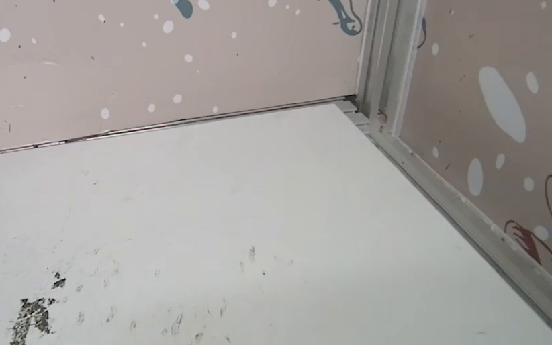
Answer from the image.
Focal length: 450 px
**In this photo, does the spot at 354,123 lie less than 100 centimetres from the point the shot was taken from?**
Yes

**How much farther from the camera is the spot at 534,15 than the spot at 86,340?**
The spot at 534,15 is 13.1 centimetres farther back.

**Tell me how far into the scene the spot at 232,70 sits, measured from the camera.**
Estimated at 49.0 centimetres.

**How far is the spot at 91,83 from where the picture was taken?**
Maybe 44.8 centimetres.

**What's the depth of the spot at 317,51 in this frame?**
Its depth is about 51.0 centimetres.

**What distance separates the spot at 56,18 from the camera?**
Depth: 41.3 centimetres.

**What's the as-the-crow-flies distance from the spot at 354,123 to the spot at 91,83?**
Around 26.9 centimetres.

